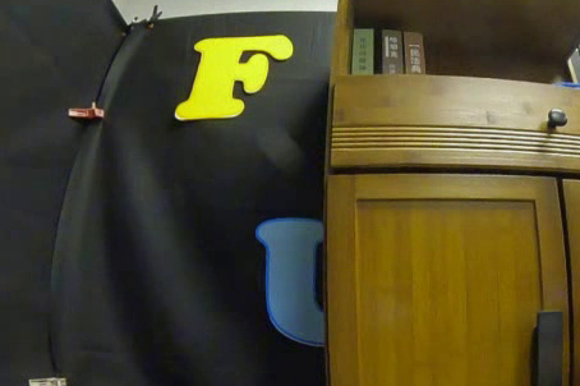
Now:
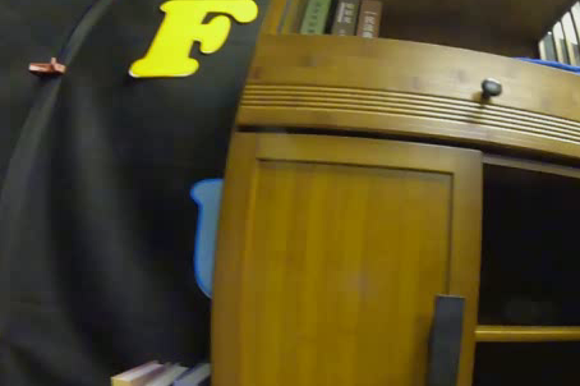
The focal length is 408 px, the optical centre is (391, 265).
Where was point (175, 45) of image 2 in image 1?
[217, 86]
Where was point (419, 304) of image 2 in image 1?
[520, 323]
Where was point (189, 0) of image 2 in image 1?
[222, 39]
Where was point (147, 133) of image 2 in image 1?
[201, 176]
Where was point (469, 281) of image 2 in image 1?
[559, 299]
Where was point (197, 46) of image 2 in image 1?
[239, 86]
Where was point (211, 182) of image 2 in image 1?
[277, 222]
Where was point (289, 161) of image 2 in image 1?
[386, 200]
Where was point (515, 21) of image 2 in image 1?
[546, 42]
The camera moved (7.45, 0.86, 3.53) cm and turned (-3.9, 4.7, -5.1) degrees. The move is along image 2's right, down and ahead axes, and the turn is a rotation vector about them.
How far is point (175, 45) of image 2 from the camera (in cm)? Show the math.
Match in image 1: (217, 86)
Lens distortion: too large to triangulate
Depth by eye: about 78.7 cm
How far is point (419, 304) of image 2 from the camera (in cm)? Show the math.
Match in image 1: (520, 323)
Lens distortion: too large to triangulate
Depth by eye: about 42.5 cm
